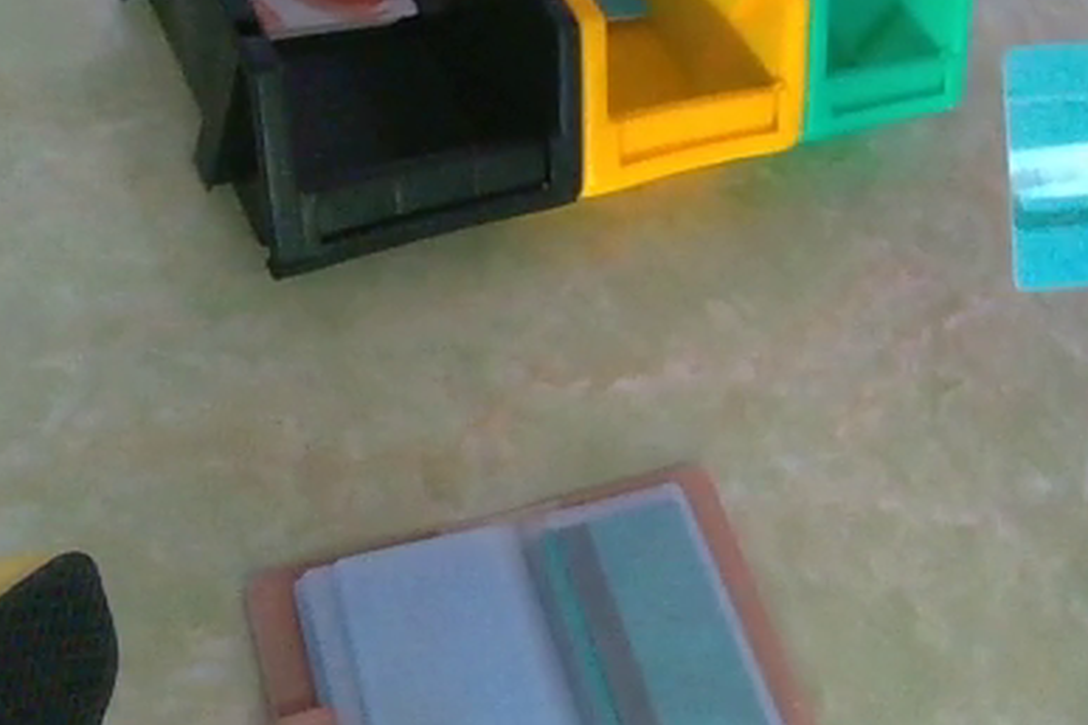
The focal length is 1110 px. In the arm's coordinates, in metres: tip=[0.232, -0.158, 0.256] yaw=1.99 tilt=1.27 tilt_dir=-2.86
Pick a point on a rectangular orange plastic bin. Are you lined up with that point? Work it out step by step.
Rectangular orange plastic bin: pixel (701, 40)
Spot straight below the gripper: below the image
Offset right in the image ≈ 0.116 m
Offset up in the image ≈ 0.350 m
Image right, in the arm's axes = (cos(yaw), sin(yaw)) = (cos(1.99), sin(1.99)) = (-0.407, 0.913)
Image up, in the arm's axes = (-sin(yaw), cos(yaw)) = (-0.913, -0.407)
Move = offset right × image right + offset up × image up = 0.116 × (-0.407, 0.913) + 0.350 × (-0.913, -0.407) = (-0.367, -0.037) m
New position = tip + move = (0.232, -0.158) + (-0.367, -0.037) = (-0.135, -0.195) m
Length of the move = √((-0.367)² + (-0.037)²) = 0.369 m
Lined up (within 0.02 m)? 0.369 ≥ 0.02, so no
